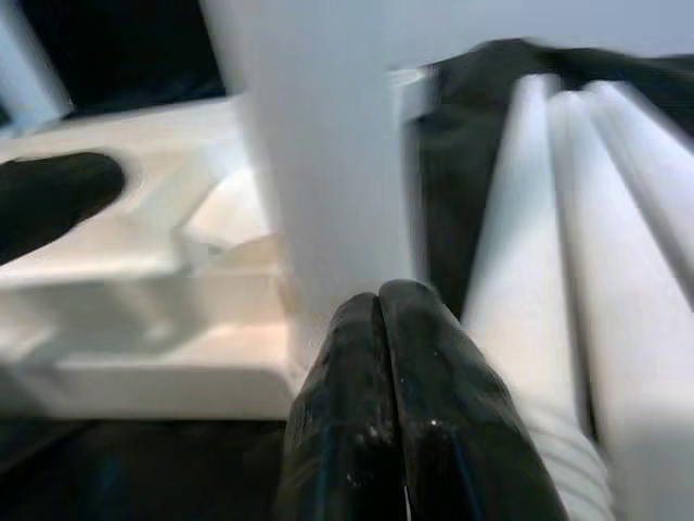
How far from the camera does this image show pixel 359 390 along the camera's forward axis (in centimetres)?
6.2

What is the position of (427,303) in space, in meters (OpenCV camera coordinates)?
(0.014, 0.008, 0.077)

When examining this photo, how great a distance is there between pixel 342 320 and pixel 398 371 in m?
0.016

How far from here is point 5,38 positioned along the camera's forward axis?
0.800 meters

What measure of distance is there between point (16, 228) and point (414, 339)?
11.1 cm

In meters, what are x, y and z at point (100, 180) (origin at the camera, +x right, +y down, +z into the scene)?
(-0.077, -0.024, 0.136)

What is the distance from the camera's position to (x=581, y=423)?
0.369ft

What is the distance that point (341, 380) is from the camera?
0.208ft

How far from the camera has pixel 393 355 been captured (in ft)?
0.219

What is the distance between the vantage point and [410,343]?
67 millimetres

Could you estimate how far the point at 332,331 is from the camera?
77 mm

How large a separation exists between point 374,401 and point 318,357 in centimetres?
1.6

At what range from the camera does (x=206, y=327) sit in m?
0.197

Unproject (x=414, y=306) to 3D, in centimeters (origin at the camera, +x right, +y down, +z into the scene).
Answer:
(1.2, 0.9, 7.5)

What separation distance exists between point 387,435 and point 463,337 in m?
0.022

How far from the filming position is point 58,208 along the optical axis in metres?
0.126
